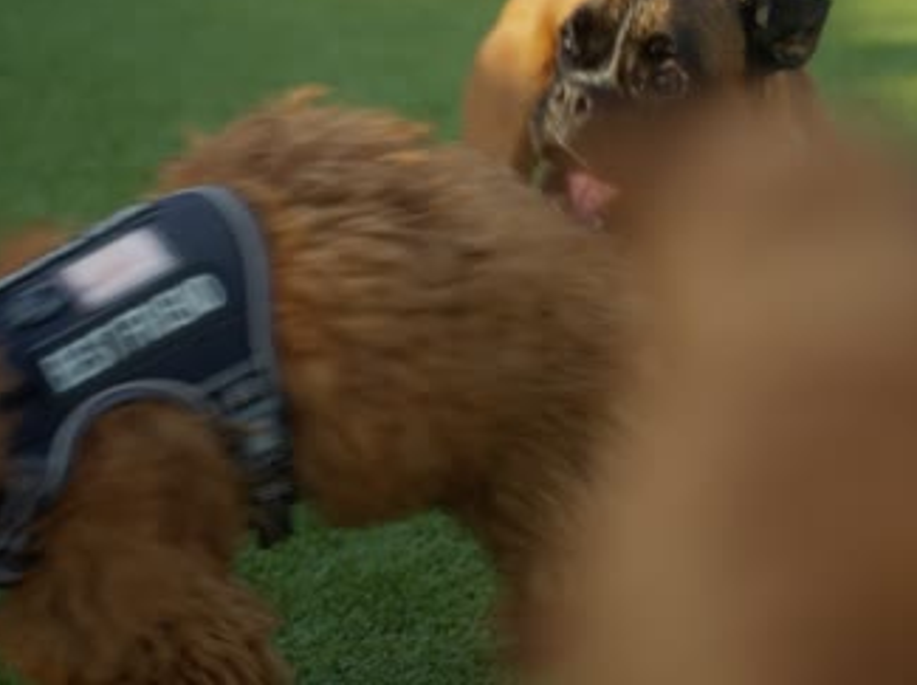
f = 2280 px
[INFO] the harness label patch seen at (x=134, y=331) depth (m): 1.62
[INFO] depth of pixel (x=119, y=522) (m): 1.59
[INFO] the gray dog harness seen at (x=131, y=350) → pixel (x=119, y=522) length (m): 0.12
